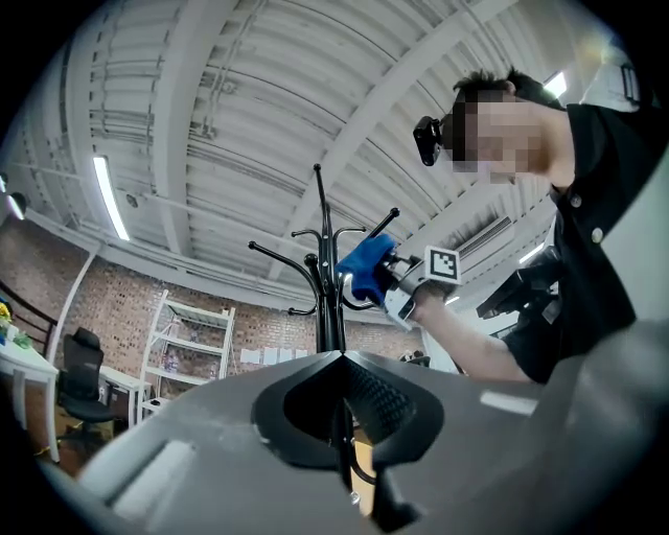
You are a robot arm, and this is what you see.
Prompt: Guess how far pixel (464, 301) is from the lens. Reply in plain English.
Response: Pixel (464, 301) is at a depth of 3.98 m.

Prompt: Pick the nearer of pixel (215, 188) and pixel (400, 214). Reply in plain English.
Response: Out of pixel (215, 188) and pixel (400, 214), closest to the camera is pixel (215, 188).

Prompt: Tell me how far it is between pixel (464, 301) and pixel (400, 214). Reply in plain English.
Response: From pixel (464, 301) to pixel (400, 214) it is 3.82 m.

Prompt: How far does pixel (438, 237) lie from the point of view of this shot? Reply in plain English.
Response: Pixel (438, 237) has a depth from the camera of 2.05 m.

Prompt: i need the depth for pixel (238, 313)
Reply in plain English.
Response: Pixel (238, 313) has a depth from the camera of 2.39 m.

